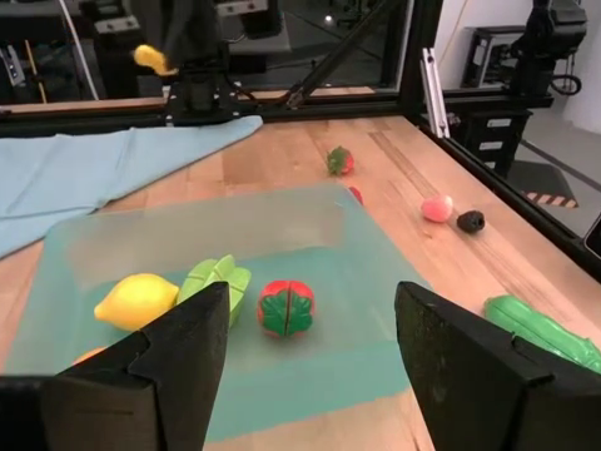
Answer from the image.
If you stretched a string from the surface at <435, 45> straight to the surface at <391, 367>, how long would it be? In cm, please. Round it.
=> My estimate is 61 cm.
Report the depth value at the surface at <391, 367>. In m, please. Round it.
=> Depth: 0.25 m.
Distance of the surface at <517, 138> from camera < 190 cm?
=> Yes.
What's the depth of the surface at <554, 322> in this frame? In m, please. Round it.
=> Approximately 0.29 m.
